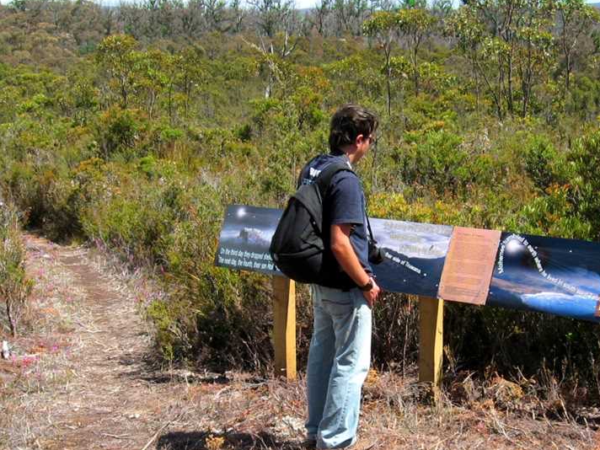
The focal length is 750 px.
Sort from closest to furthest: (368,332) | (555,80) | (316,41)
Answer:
1. (368,332)
2. (555,80)
3. (316,41)

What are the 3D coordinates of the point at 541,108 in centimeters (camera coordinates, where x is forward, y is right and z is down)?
(2052, 660, -319)

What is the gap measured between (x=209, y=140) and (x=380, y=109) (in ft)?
12.4

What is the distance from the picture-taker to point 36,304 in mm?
6242

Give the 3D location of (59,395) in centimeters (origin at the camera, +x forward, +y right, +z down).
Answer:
(444, -143, 101)

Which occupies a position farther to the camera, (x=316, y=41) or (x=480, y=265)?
(x=316, y=41)

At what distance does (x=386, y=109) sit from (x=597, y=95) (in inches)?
390

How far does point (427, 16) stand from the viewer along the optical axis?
21905 mm

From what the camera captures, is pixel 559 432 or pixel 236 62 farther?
pixel 236 62

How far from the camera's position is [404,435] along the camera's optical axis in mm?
3453

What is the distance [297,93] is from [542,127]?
504 centimetres

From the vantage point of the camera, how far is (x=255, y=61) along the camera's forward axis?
30030 millimetres

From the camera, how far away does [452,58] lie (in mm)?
39630

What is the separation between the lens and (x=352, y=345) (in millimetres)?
3111

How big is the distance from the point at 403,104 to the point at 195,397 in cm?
1814

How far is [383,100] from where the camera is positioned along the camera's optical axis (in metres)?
22.4

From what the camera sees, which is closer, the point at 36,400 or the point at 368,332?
the point at 368,332

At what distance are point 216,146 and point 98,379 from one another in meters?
9.52

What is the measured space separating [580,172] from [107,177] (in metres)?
7.16

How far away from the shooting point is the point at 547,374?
3783 mm

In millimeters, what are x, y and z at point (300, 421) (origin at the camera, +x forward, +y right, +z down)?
(3771, 2, 989)

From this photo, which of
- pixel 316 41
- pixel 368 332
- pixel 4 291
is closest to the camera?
pixel 368 332

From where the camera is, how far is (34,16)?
74329mm
